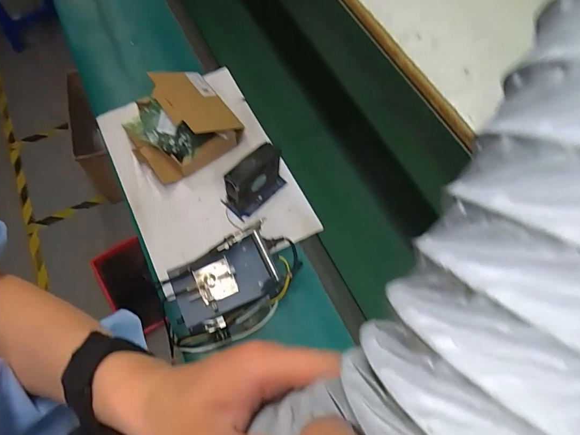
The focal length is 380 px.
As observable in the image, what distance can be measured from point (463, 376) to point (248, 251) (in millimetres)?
600

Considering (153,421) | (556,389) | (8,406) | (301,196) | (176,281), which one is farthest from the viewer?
(301,196)

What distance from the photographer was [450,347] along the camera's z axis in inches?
4.86

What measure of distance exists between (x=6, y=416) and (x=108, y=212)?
155.4 cm

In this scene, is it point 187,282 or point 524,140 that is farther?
point 187,282

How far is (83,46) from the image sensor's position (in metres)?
1.264

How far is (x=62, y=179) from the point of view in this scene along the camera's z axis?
1925mm

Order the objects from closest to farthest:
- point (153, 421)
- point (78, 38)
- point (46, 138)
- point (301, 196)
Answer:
point (153, 421), point (301, 196), point (78, 38), point (46, 138)

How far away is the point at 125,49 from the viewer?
1.199 m

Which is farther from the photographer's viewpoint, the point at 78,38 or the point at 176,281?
the point at 78,38

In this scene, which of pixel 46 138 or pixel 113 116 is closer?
pixel 113 116

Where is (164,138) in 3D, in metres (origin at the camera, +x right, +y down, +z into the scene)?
(-0.282, -0.178, 0.812)

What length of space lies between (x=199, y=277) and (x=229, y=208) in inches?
7.88

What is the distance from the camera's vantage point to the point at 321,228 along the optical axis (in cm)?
80.4

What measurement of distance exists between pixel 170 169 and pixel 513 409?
2.600 ft

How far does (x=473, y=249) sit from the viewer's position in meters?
0.129

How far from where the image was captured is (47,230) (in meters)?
1.585

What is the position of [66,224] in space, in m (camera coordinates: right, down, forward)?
(-1.026, 0.033, 1.621)

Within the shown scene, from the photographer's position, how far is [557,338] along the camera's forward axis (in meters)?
0.109

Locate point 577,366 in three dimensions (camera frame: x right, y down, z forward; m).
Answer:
(0.077, 0.040, 0.111)

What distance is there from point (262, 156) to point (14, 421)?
568mm

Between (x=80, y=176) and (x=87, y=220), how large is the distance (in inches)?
17.39

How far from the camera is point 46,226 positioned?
1.584m
